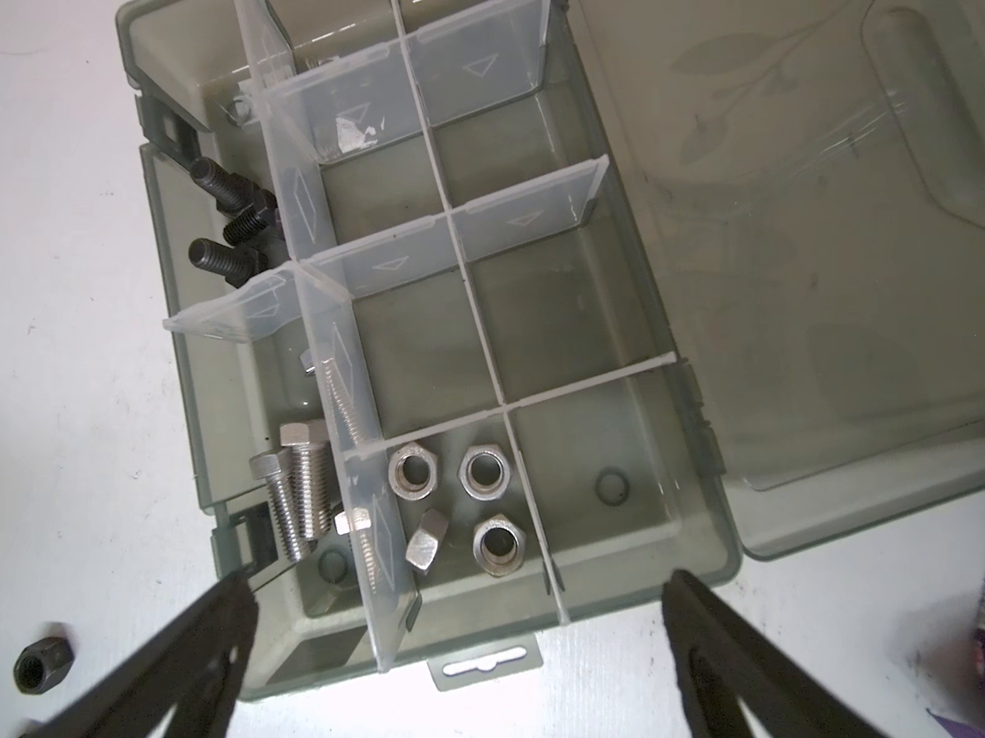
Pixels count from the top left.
**You're looking through the wrist camera. How would you move to aim straight at the black nut at column 44, row 662? [mm] A rough figure will do. Answer in JSON. Positive means right and down.**
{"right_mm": -209, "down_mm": 136}

**How far ahead of the fingertips is the silver nut at column 500, row 549, measured along the gripper's pointing direction? [mm] A rough figure will do. Answer in JSON.**
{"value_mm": 76}

**how far sideways is the silver nut at column 500, row 549 from the tool tip
[mm] A rough figure will do. Answer in JSON. Positive means right.**
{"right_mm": 21}

